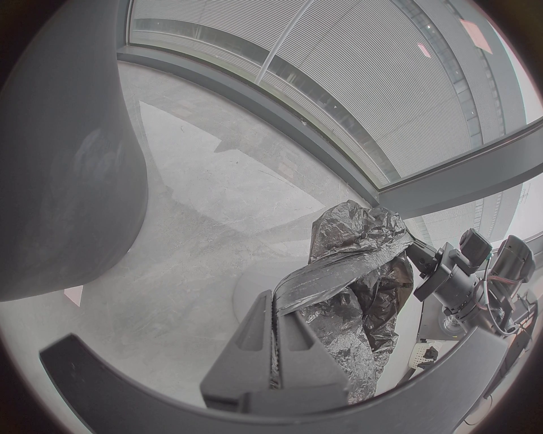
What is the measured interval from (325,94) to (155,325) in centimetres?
74.0

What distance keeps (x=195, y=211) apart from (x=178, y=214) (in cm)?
3.7

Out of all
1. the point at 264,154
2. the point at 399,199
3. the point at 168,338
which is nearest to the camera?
the point at 168,338

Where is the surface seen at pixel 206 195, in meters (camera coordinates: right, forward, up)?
(-0.141, 0.302, 0.048)

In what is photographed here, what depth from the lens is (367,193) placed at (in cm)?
57.9

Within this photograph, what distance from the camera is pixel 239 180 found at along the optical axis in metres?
0.343

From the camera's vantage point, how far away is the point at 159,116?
26.9cm

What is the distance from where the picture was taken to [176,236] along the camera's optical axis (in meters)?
0.260

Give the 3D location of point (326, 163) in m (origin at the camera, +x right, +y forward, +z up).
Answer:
(0.205, 0.511, 0.203)

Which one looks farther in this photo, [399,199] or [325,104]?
[399,199]

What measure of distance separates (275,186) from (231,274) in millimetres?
243

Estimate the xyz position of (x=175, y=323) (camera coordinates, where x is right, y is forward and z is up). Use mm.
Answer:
(-191, 219, -210)

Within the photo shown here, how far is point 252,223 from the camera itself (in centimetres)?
34.0

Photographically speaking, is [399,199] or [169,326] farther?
[399,199]

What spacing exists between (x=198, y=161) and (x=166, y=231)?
16.9 centimetres

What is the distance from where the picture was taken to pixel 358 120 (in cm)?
40.3

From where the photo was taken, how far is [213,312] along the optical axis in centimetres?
25.9

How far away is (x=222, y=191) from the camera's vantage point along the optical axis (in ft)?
1.049

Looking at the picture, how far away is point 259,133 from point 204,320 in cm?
49.8

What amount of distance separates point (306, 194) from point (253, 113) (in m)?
0.312

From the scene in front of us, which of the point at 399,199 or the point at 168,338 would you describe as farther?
the point at 399,199

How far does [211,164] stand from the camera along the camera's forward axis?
12.48 inches

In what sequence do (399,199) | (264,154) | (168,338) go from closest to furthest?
(168,338), (264,154), (399,199)
